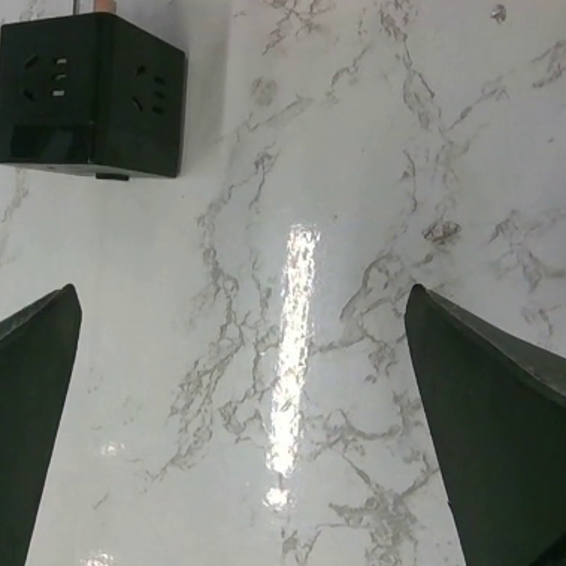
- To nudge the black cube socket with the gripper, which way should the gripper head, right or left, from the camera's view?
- Left
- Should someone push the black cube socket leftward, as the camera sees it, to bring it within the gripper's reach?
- No
